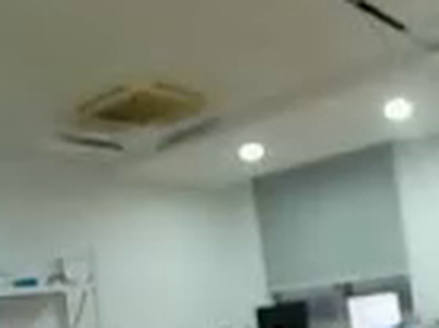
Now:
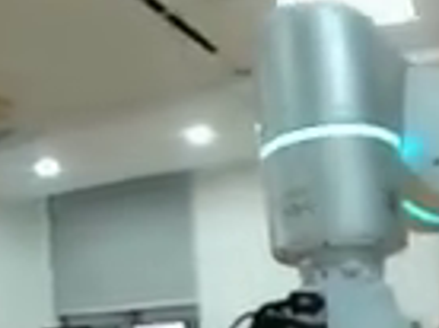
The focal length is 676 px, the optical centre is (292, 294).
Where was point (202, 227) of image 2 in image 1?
[407, 200]
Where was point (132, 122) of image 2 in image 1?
[329, 104]
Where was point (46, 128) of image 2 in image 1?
[245, 116]
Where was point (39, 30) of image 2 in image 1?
[231, 27]
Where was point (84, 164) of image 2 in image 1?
[286, 146]
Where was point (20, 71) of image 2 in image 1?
[216, 66]
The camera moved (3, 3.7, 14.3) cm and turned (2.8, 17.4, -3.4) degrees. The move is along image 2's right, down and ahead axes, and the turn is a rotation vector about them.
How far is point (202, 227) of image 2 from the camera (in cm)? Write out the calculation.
In image 1: (407, 200)
Lens distortion: small
Corrected for the turn = (407, 200) rotated by (-2.8, -17.4, 3.4) degrees = (204, 235)
Shift in y = 235 - 227 = 8 px, too small to triangulate
Estimated depth ≈ 538.2 cm
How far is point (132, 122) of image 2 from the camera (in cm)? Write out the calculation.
In image 1: (329, 104)
Lens distortion: too large to triangulate
Estimated depth ≈ 458.5 cm
